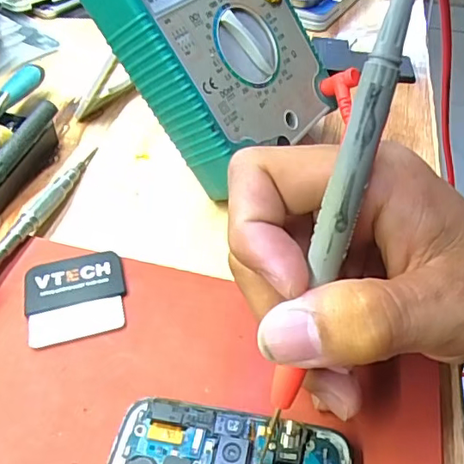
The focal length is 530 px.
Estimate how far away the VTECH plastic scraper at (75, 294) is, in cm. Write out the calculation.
Edge pixels: (24, 310), (126, 288)
True span: about 4.4 cm
Apparent span = sqrt((126 - 24)^2 + (310 - 288)^2) = 104 px
Depth = focal length * true span / apparent span = 530 * 4.4 / 104 = 22.4 cm
